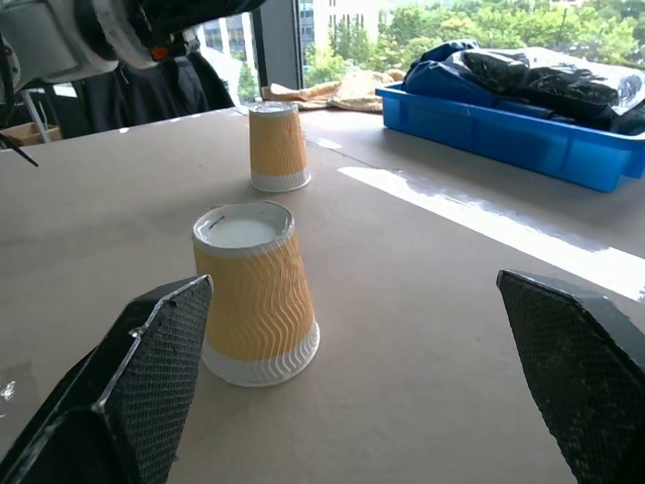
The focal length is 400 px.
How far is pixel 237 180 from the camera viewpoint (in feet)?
1.51

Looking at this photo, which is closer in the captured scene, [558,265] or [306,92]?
[558,265]

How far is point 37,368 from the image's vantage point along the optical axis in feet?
0.77

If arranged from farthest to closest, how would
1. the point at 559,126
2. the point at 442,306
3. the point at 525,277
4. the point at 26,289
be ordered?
the point at 559,126 → the point at 26,289 → the point at 442,306 → the point at 525,277

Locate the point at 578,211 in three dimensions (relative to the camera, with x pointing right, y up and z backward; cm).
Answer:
(24.1, 2.6, -35.9)

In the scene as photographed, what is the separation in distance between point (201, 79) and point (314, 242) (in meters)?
1.03

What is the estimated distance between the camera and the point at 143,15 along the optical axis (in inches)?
11.29

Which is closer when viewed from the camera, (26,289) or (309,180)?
(26,289)

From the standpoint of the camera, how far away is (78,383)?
0.198ft

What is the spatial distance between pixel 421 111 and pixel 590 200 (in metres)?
0.24

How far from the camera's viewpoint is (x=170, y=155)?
55.3 centimetres

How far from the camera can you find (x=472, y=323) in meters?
0.25

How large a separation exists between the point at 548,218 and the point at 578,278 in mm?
91

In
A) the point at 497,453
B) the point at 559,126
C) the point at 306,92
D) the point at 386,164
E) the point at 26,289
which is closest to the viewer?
the point at 497,453

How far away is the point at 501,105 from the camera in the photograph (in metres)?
0.47

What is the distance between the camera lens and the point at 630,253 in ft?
0.97

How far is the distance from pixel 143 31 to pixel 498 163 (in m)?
0.39

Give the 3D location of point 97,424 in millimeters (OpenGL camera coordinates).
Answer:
(-31, -26, -57)

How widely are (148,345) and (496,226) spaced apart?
1.090ft

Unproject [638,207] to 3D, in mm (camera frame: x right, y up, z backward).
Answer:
(296, 30, -360)

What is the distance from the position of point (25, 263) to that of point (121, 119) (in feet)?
3.27

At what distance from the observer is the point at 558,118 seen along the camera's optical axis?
41.8cm
